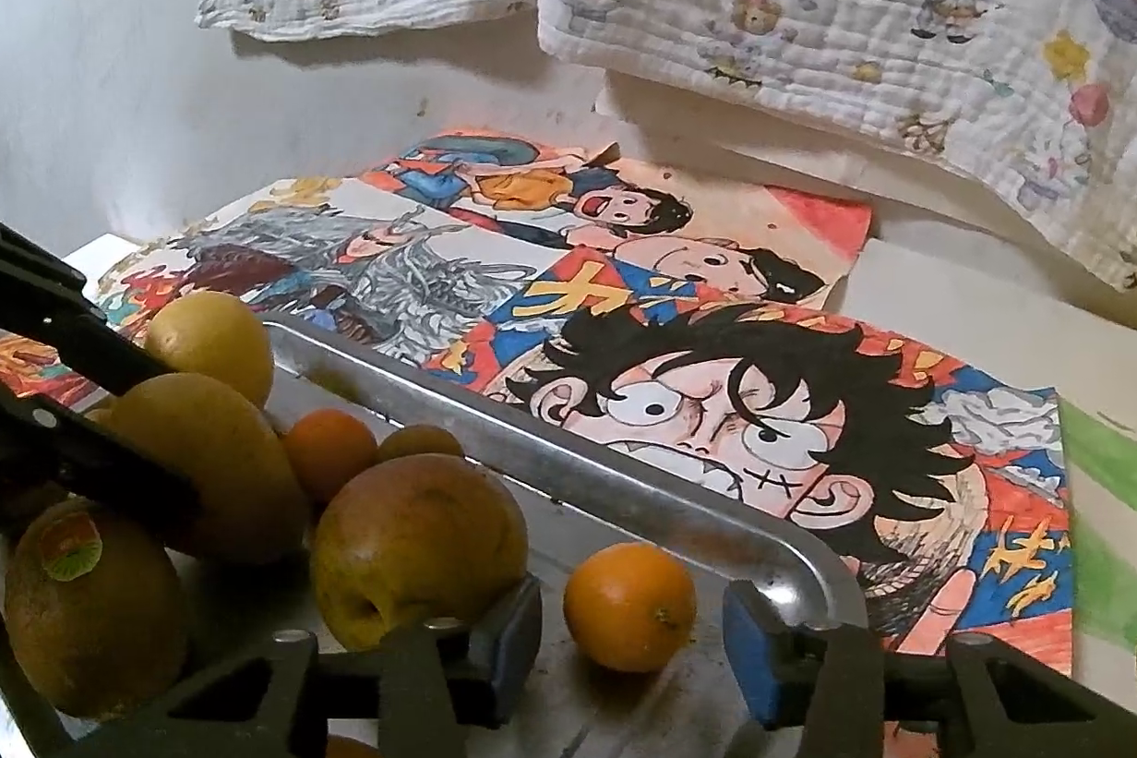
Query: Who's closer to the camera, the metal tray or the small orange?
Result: the small orange
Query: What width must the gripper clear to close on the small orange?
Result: 33 millimeters
